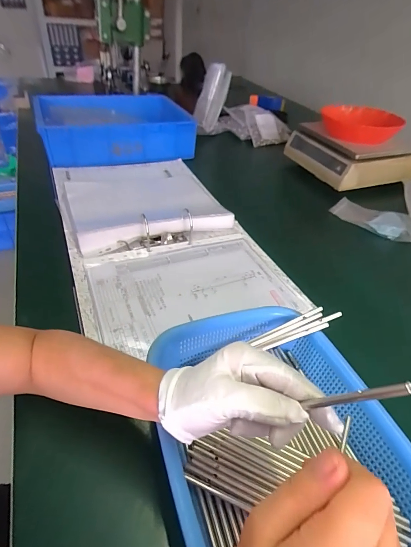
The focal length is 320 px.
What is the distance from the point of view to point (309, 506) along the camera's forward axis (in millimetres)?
147

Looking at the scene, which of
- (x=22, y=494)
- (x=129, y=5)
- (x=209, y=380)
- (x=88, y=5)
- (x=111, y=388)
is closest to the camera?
(x=209, y=380)

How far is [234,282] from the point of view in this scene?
0.536m

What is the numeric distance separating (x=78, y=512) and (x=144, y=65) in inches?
57.74

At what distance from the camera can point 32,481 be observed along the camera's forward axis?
318mm

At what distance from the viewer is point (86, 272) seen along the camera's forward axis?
51.2 cm

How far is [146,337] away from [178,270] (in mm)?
151

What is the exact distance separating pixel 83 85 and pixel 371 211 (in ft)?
4.046

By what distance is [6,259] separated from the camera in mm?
1486

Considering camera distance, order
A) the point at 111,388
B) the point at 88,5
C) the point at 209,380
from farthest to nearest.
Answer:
the point at 88,5
the point at 111,388
the point at 209,380

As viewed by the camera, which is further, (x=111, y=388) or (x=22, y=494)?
(x=22, y=494)

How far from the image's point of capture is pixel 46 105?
79.9cm

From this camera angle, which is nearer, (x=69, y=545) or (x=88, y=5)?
(x=69, y=545)

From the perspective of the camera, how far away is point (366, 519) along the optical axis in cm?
13.7

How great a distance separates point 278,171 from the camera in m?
1.031

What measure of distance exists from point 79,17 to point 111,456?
2.661 m

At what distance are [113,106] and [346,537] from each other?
1012mm

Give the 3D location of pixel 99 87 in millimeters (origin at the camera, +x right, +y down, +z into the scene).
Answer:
(-377, -660, 1127)

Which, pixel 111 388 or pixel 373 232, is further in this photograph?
pixel 373 232

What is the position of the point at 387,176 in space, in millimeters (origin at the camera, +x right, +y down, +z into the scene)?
(470, -251, 819)

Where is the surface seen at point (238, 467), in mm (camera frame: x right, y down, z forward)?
(32, 187, 306)

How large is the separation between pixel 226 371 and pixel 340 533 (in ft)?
0.354

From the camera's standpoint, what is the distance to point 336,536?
0.436ft
